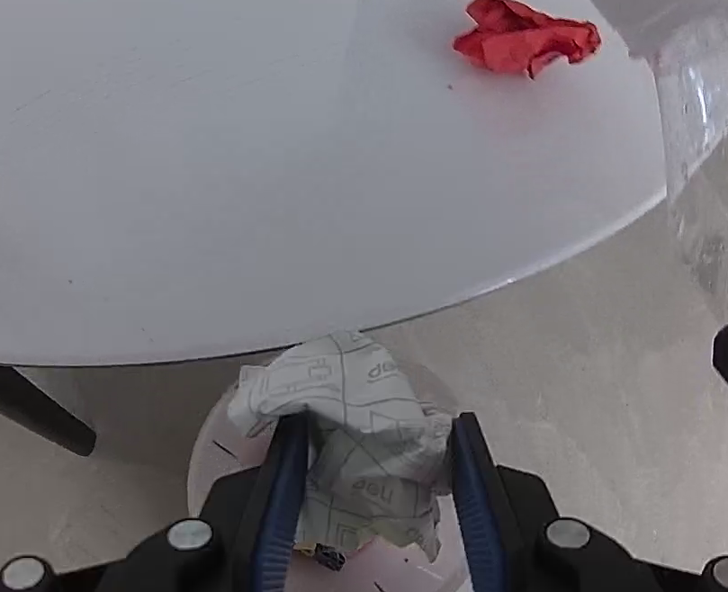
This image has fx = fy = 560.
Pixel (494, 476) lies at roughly 9 cm from the camera.
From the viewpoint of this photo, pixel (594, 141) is 31 cm away.
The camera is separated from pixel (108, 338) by 22 cm.
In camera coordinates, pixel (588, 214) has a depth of 28 cm.
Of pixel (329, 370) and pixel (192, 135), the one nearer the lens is pixel (329, 370).
